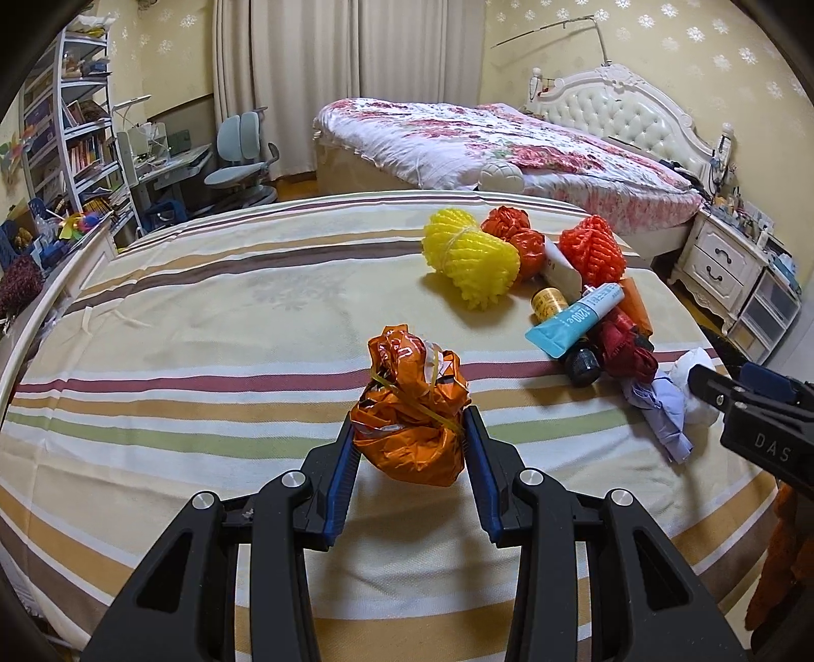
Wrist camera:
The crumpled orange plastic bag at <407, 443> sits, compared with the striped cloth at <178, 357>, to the right in the photo.
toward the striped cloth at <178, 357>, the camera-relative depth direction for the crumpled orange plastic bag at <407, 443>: farther
